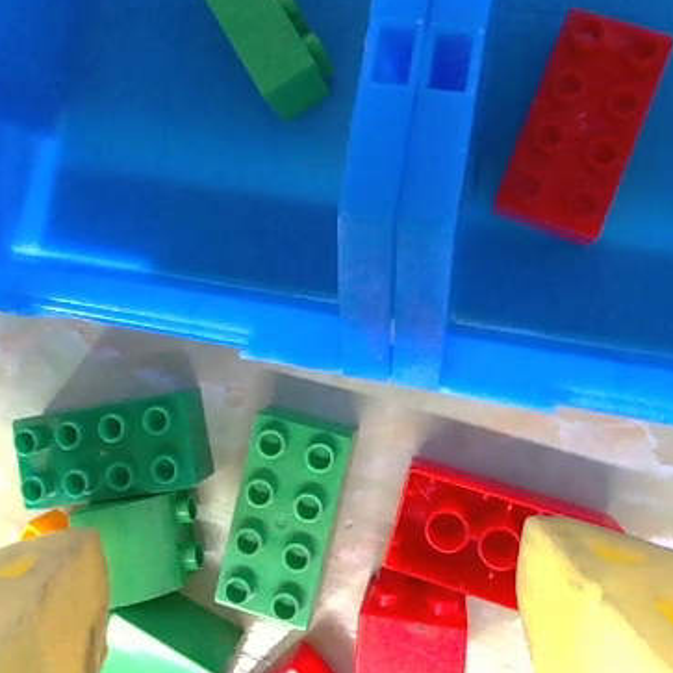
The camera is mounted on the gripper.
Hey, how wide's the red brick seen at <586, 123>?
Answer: 0.032 metres
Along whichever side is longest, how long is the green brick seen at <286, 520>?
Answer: 0.065 metres
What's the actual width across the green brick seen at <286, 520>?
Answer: 0.031 metres
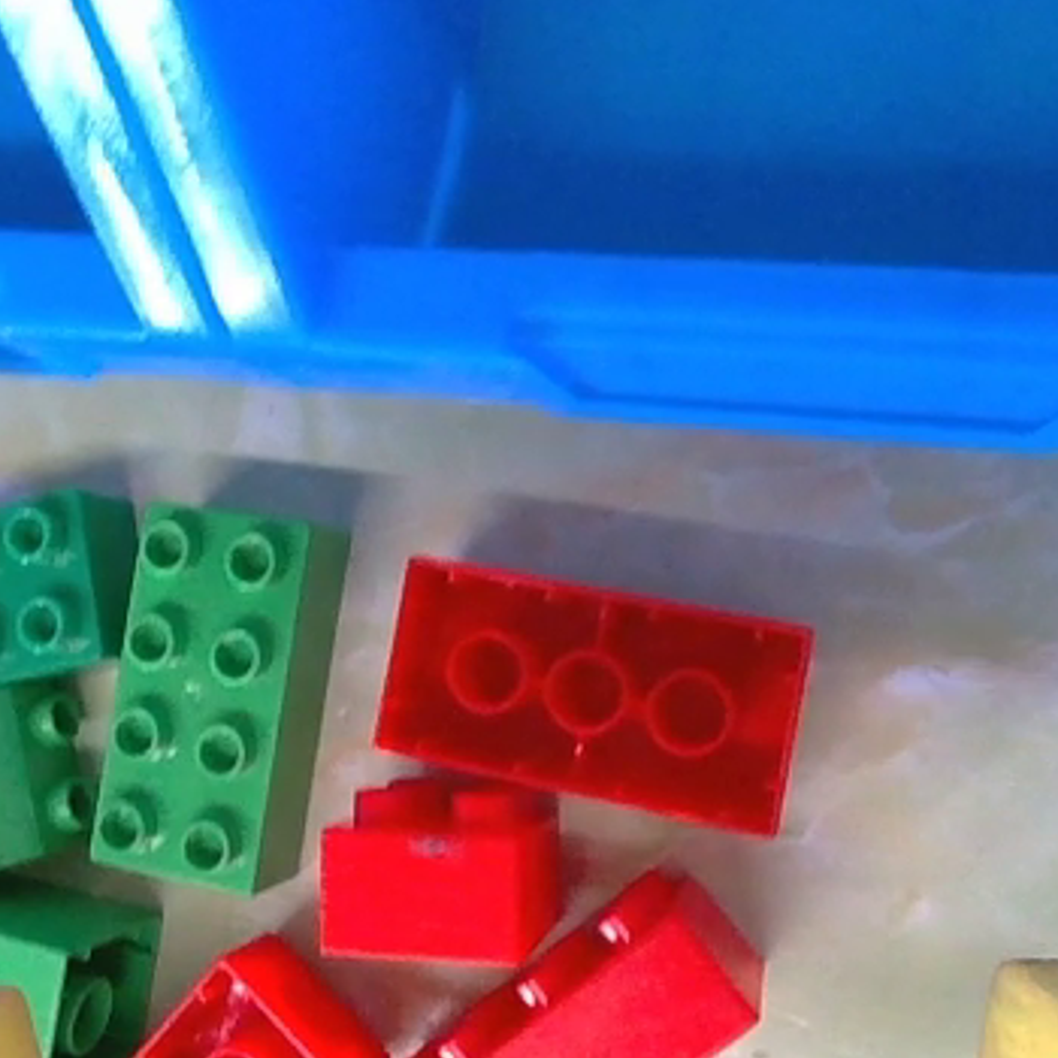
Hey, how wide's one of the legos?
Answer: 0.032 metres
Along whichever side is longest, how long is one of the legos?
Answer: 0.064 metres
